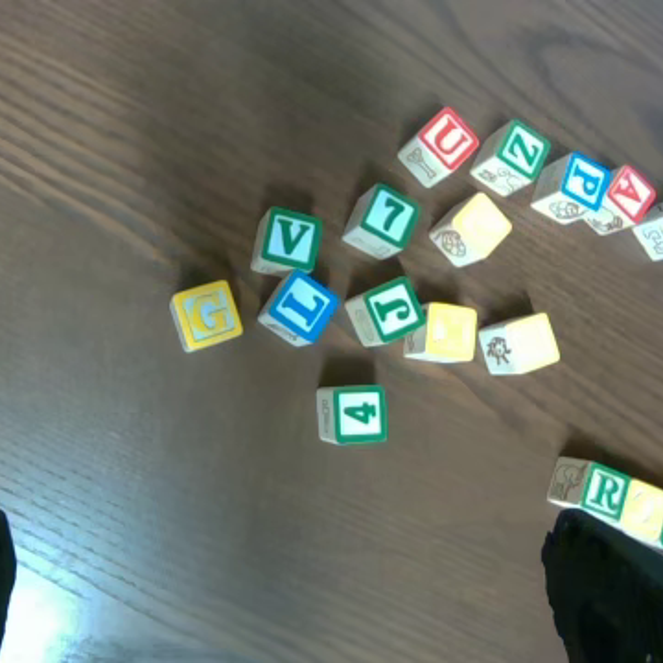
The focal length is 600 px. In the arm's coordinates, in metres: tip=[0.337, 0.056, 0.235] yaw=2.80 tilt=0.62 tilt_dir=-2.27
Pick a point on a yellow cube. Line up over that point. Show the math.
Yellow cube: at (203, 306)
Where the gripper would land: (165, 444)
Error right in the picture ≈ 0.016 m
Error up in the picture ≈ 0.072 m
Picture right, in the arm's axes = (cos(yaw), sin(yaw)) = (cos(2.80), sin(2.80)) = (-0.942, 0.335)
Picture up, in the arm's axes = (-sin(yaw), cos(yaw)) = (-0.335, -0.942)
Move = error right × picture right + error up × picture up = 0.016 × (-0.942, 0.335) + 0.072 × (-0.335, -0.942) = (-0.039, -0.062) m
Target = tip + move = (0.337, 0.056) + (-0.039, -0.062) = (0.298, -0.006) m
Distance to move = √((-0.039)² + (-0.062)²) = 0.073 m
Lined up already (within 0.02 m)? 0.073 ≥ 0.02, so no
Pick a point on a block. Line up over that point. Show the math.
Block: at (474, 229)
Where the gripper would land: (165, 444)
Error right in the picture ≈ 0.172 m
Error up in the picture ≈ 0.125 m
Picture right, in the arm's axes = (cos(yaw), sin(yaw)) = (cos(2.80), sin(2.80)) = (-0.942, 0.335)
Picture up, in the arm's axes = (-sin(yaw), cos(yaw)) = (-0.335, -0.942)
Move = error right × picture right + error up × picture up = 0.172 × (-0.942, 0.335) + 0.125 × (-0.335, -0.942) = (-0.204, -0.060) m
Target = tip + move = (0.337, 0.056) + (-0.204, -0.060) = (0.133, -0.004) m
Distance to move = √((-0.204)² + (-0.060)²) = 0.213 m
Lined up already (within 0.02 m)? 0.213 ≥ 0.02, so no
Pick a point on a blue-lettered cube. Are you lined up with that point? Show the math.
Blue-lettered cube: at (297, 314)
Where the gripper would land: (165, 444)
Error right in the picture ≈ 0.066 m
Error up in the picture ≈ 0.070 m
Picture right, in the arm's axes = (cos(yaw), sin(yaw)) = (cos(2.80), sin(2.80)) = (-0.942, 0.335)
Picture up, in the arm's axes = (-sin(yaw), cos(yaw)) = (-0.335, -0.942)
Move = error right × picture right + error up × picture up = 0.066 × (-0.942, 0.335) + 0.070 × (-0.335, -0.942) = (-0.086, -0.044) m
Target = tip + move = (0.337, 0.056) + (-0.086, -0.044) = (0.251, 0.012) m
Distance to move = √((-0.086)² + (-0.044)²) = 0.097 m
Lined up (within 0.02 m)? 0.097 ≥ 0.02, so no
